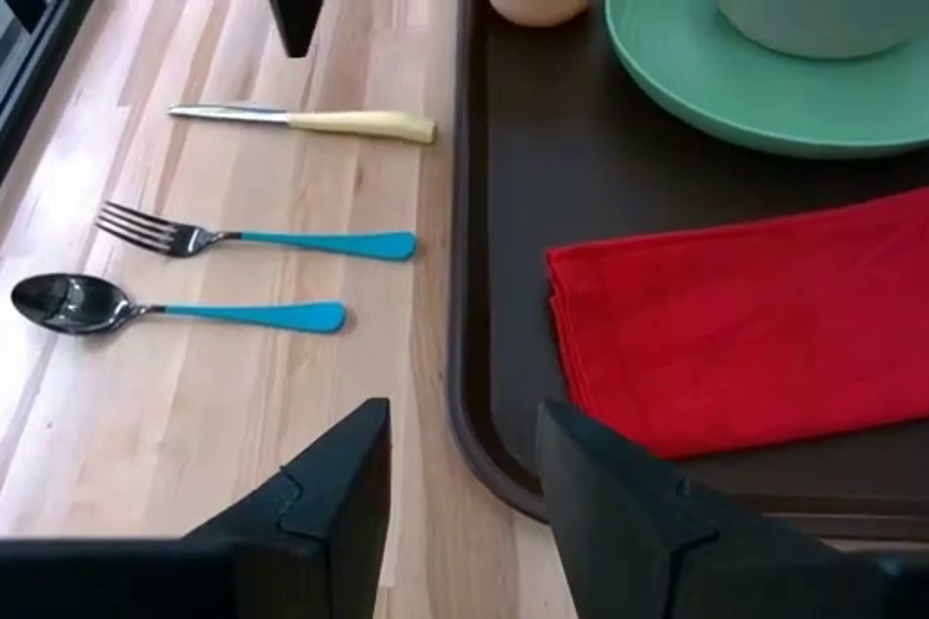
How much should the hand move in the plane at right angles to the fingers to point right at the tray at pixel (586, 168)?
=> right by 3.7 in, up by 1.0 in
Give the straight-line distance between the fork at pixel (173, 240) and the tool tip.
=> about 12.8 in
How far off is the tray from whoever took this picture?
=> about 14.4 in
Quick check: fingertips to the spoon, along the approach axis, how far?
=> about 9.1 in
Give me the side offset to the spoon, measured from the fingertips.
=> left by 8.4 in
